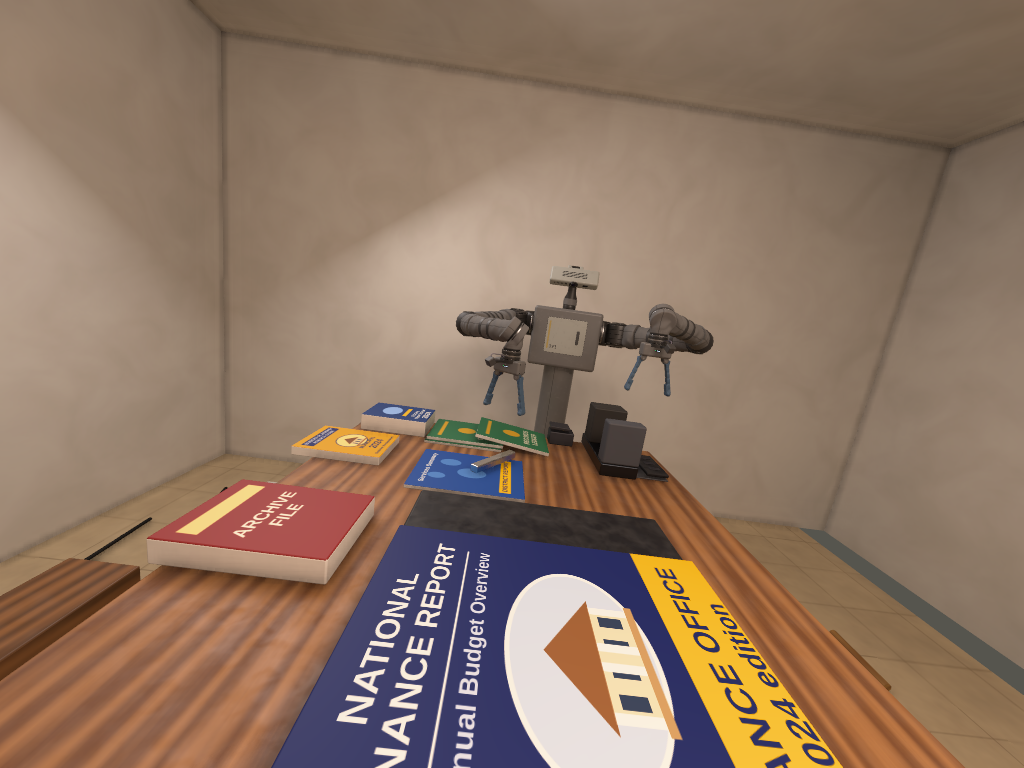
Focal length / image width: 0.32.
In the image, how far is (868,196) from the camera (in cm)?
225.1

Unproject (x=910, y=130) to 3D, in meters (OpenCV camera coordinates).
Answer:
(2.309, -1.469, 2.091)

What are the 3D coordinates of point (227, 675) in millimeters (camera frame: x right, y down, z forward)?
(-359, 368, 456)

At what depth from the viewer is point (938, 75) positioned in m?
1.680

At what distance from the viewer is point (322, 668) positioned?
48.0 centimetres

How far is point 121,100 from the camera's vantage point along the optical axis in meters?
1.634

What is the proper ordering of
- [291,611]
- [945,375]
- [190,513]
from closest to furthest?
[291,611] < [190,513] < [945,375]

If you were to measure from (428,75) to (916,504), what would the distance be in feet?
12.566

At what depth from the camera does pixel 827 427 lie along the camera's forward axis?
253.5cm

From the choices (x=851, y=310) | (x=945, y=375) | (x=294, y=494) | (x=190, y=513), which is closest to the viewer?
(x=190, y=513)

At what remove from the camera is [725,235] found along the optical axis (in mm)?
2293

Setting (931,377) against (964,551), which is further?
(931,377)

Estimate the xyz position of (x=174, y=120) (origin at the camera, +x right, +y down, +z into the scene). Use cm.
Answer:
(-176.2, -137.6, 188.4)

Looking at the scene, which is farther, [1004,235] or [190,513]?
[1004,235]

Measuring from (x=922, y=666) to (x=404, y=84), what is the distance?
12.782 feet

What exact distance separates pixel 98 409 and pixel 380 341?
1.353 metres

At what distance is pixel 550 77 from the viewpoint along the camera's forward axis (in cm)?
207.6

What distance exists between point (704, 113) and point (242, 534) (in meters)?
2.922

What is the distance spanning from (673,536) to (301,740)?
2.739 ft

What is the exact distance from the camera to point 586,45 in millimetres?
1801

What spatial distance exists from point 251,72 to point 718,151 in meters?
2.820

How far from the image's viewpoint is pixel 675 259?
91.35 inches

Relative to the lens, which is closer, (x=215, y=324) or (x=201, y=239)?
(x=201, y=239)
